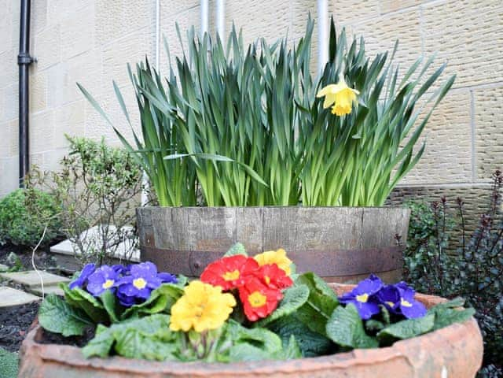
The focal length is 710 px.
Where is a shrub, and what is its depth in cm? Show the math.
Pixel: (96, 198)
Opposite edges: (85, 138), (107, 261)
Apparent span = √((107 - 85)² + (261 - 138)²) = 125 px
Actual span ≈ 46.2 cm
Distance from the camera = focal length × actual span / apparent span = 710 × 46.2 / 125 = 262.4 cm
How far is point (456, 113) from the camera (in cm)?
205.7
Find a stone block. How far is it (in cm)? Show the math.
Pixel: (488, 131)
Opposite edges: (488, 178), (489, 88)
Apparent span = √((489 - 488)² + (178 - 88)²) = 90 px
Actual span ≈ 25.1 cm
Distance from the camera = focal length × actual span / apparent span = 710 × 25.1 / 90 = 198.0 cm
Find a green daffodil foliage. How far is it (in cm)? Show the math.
Pixel: (280, 122)
Opposite edges: (111, 122), (431, 113)
Apparent span = √((431 - 111)² + (122 - 113)²) = 320 px
Actual span ≈ 71.9 cm
Distance from the camera = focal length × actual span / apparent span = 710 × 71.9 / 320 = 159.5 cm
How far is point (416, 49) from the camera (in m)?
2.150
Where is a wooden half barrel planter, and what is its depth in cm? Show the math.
Pixel: (276, 230)
Opposite edges: (139, 232), (405, 242)
Apparent span = √((405 - 139)² + (242 - 232)²) = 266 px
Actual span ≈ 55.7 cm
Distance from the camera = focal length × actual span / apparent span = 710 × 55.7 / 266 = 148.7 cm
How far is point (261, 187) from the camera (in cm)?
158.8
